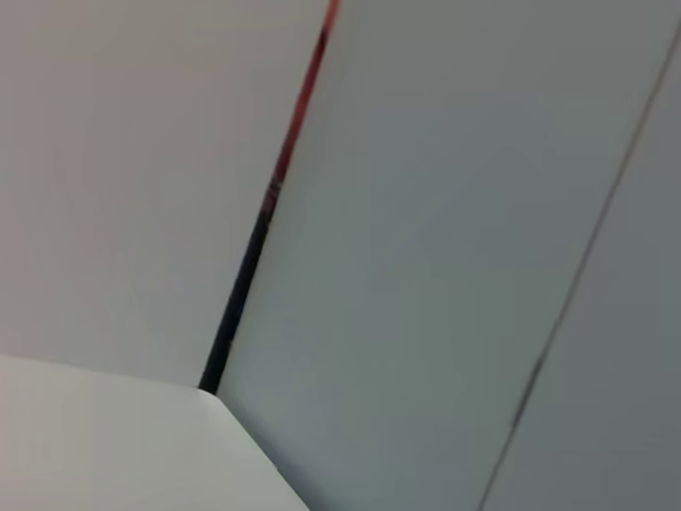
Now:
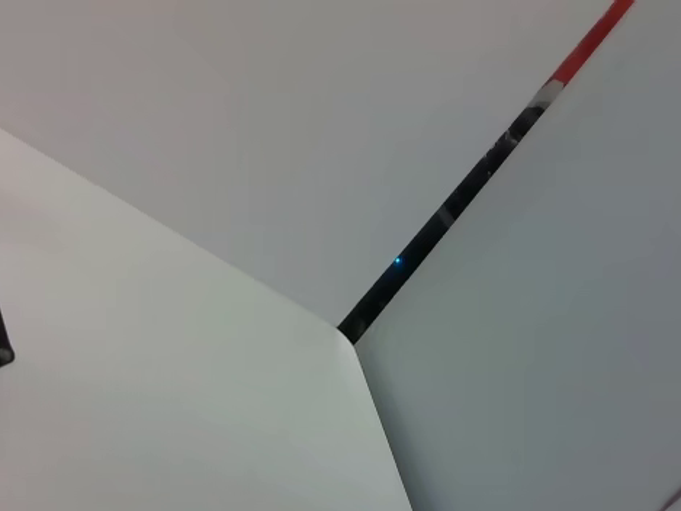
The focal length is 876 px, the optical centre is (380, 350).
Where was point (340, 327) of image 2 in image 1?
[201, 386]
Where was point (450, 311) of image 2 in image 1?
[291, 332]
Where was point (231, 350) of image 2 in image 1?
[95, 439]
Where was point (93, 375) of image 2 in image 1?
out of view
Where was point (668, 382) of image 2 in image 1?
[481, 322]
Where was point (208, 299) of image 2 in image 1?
[58, 402]
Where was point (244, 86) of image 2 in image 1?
[21, 195]
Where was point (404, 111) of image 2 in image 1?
[181, 169]
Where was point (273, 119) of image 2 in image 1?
[61, 216]
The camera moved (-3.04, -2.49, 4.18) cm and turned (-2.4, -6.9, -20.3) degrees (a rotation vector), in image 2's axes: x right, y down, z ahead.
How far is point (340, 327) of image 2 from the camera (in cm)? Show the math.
Match in image 1: (201, 386)
Lens distortion: small
With the camera's turn undone = (201, 386) rotated by (2.4, 6.9, 20.3) degrees = (312, 305)
Disparity in x = 312 - 340 = -28 px
Pixels from centre = 312 - 380 = -68 px
Depth = (focal length · move right - pixels from centre · move ahead) / disparity = (876 · (-3.04) - (-68) · 4.18) / (-28) = (-2663.04 - (-284.24)) / (-28) = -2378.8 / (-28) = 85.0 cm
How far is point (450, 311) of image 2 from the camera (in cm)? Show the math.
Match in image 1: (291, 332)
Lens distortion: small
With the camera's turn undone = (291, 332) rotated by (2.4, 6.9, 20.3) degrees = (413, 285)
Disparity in x = 413 - 450 = -37 px
Pixels from centre = 413 - 380 = 33 px
Depth = (focal length · move right - pixels from centre · move ahead) / disparity = (876 · (-3.04) - 33 · 4.18) / (-37) = (-2663.04 - 137.94) / (-37) = -2800.98 / (-37) = 75.7 cm
